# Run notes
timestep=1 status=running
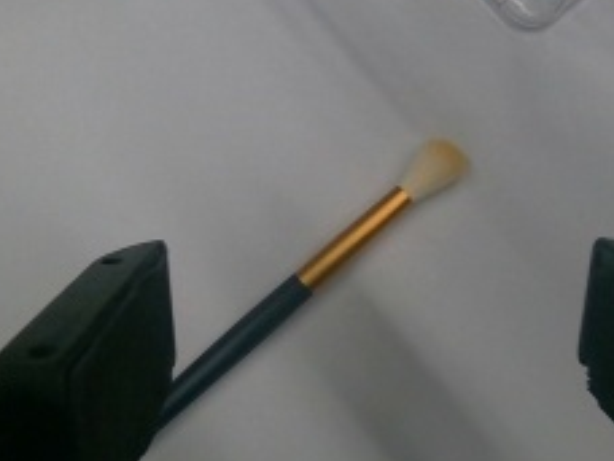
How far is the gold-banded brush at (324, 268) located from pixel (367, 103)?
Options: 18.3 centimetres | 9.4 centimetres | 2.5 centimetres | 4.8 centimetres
4.8 centimetres
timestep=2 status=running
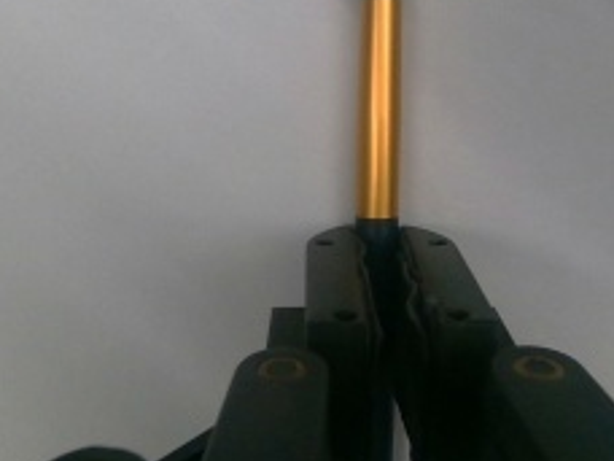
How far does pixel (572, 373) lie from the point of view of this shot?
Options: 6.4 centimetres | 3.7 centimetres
6.4 centimetres
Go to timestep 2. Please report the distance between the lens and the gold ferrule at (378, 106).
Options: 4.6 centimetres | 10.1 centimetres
10.1 centimetres
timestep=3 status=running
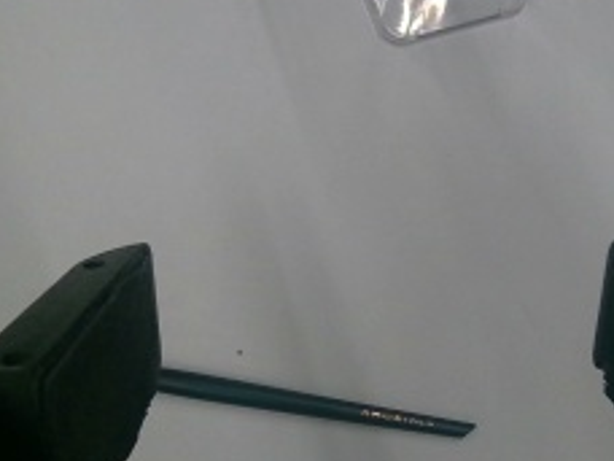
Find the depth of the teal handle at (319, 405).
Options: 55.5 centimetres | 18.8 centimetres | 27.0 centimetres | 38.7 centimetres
18.8 centimetres
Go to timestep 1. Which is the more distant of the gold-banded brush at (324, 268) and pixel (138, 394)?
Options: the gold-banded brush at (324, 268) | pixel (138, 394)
the gold-banded brush at (324, 268)
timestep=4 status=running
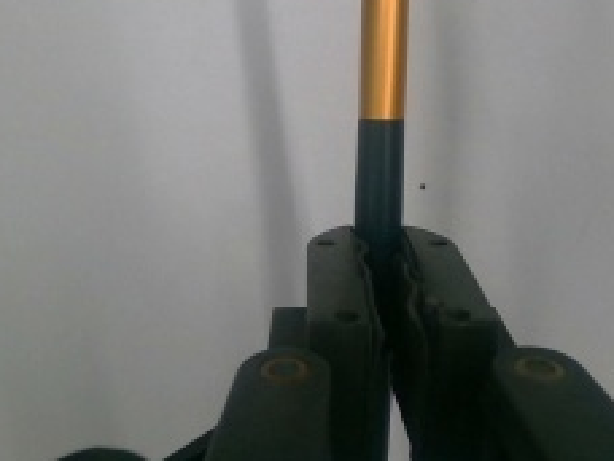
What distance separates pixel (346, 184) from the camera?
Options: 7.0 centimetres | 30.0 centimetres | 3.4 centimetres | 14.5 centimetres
14.5 centimetres
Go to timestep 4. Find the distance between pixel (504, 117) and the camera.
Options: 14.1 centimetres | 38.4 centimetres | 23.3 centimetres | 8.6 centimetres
14.1 centimetres
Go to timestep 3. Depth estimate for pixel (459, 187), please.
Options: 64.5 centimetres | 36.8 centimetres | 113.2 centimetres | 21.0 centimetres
21.0 centimetres
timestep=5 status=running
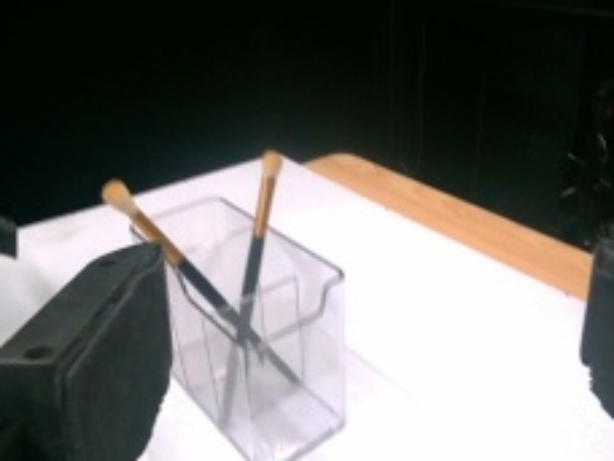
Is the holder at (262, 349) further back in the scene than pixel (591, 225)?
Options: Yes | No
No
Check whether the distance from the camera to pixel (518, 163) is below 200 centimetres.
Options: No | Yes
Yes
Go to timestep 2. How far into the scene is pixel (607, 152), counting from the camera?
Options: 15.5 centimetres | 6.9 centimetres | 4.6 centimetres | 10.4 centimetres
10.4 centimetres
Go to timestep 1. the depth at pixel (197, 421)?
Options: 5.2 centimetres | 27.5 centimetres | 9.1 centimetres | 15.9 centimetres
15.9 centimetres
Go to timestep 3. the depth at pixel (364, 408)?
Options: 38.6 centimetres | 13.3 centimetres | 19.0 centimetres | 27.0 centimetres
19.0 centimetres
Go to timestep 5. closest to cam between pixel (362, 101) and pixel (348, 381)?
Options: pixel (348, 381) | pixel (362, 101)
pixel (348, 381)
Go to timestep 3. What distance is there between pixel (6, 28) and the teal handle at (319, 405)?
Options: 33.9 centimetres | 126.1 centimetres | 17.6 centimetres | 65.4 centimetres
17.6 centimetres
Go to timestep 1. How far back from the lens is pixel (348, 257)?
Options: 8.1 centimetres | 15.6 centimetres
15.6 centimetres
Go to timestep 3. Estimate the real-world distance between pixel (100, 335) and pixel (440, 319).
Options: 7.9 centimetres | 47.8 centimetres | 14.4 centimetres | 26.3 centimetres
14.4 centimetres
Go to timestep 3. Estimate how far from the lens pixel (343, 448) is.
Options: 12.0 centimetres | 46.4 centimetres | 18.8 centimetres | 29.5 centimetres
18.8 centimetres
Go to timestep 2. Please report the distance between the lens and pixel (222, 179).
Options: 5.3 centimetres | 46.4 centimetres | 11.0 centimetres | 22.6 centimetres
11.0 centimetres
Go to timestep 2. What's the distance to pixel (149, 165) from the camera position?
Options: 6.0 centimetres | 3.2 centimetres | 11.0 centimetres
11.0 centimetres
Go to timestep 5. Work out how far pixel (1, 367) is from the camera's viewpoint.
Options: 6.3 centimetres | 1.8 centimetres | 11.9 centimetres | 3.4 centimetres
6.3 centimetres
